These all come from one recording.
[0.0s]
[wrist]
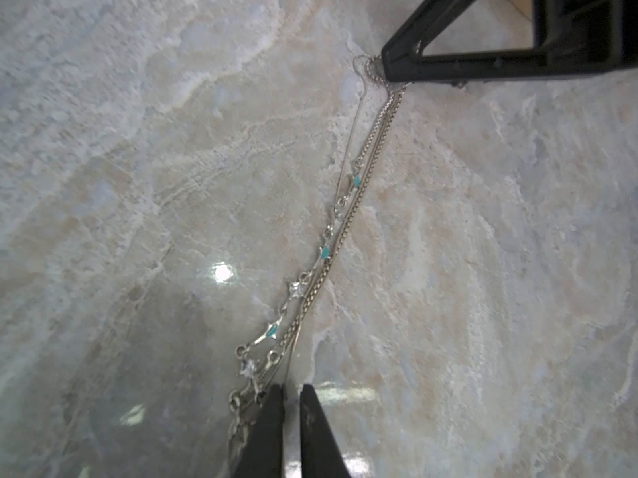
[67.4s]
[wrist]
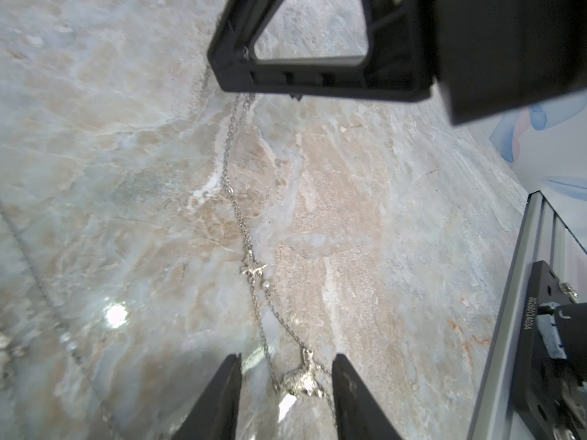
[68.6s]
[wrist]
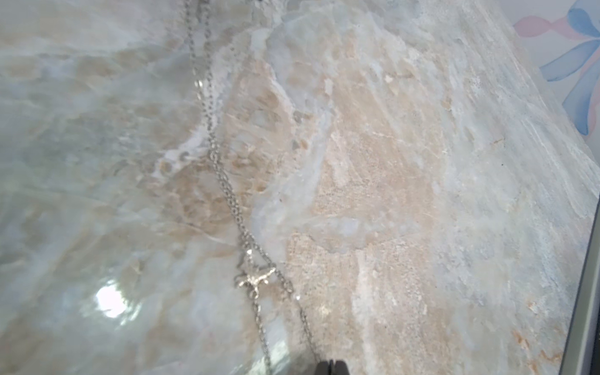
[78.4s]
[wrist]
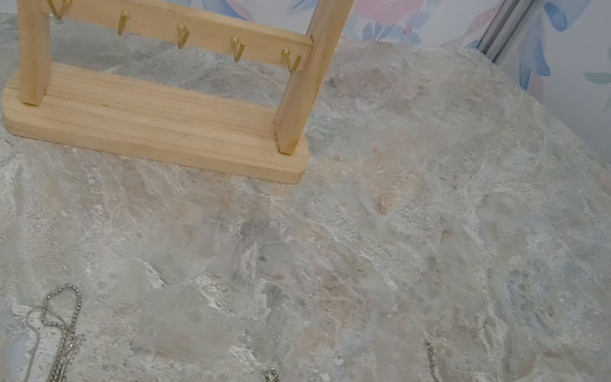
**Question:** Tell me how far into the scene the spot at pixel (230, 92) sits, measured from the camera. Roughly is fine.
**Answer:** About 0.46 m

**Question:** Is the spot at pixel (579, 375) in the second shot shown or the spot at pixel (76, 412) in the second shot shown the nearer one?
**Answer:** The spot at pixel (76, 412) in the second shot shown

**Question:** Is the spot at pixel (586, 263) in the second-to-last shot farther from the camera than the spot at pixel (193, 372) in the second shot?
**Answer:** Yep

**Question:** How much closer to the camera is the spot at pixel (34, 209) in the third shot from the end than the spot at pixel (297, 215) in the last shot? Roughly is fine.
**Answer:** 0.28 m

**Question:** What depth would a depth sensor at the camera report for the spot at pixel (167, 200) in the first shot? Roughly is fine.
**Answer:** About 0.09 m

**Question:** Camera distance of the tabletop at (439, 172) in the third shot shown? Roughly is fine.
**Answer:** About 0.17 m

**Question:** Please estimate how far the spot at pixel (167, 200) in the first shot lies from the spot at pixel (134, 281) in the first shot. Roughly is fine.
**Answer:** About 0.03 m

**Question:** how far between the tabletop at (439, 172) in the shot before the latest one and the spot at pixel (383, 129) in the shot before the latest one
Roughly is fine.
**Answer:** About 0.05 m

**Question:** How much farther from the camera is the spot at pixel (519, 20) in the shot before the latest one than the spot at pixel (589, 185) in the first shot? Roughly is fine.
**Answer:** 0.18 m

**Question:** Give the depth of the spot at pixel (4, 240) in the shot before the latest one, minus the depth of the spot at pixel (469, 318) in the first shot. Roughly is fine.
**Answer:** -0.07 m

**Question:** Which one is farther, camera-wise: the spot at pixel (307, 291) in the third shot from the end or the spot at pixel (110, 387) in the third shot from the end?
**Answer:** The spot at pixel (307, 291) in the third shot from the end

